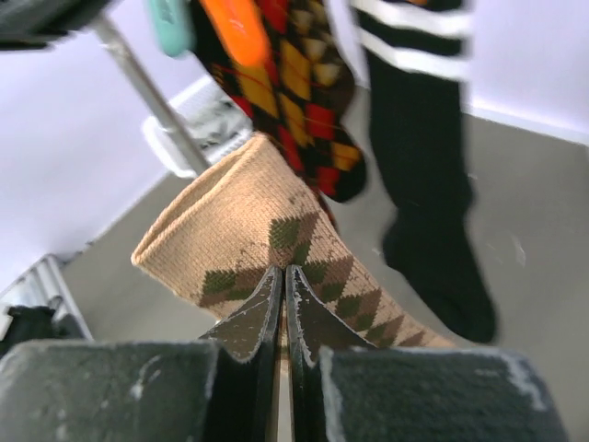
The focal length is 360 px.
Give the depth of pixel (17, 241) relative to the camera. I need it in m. That's 0.747 m.
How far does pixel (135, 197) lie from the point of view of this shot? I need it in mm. 815 mm from the camera.
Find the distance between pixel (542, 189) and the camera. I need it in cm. 49.3 cm from the camera.
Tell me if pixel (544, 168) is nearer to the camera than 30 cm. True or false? False
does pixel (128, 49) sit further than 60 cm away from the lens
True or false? False
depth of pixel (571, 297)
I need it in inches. It's about 16.0 in away.
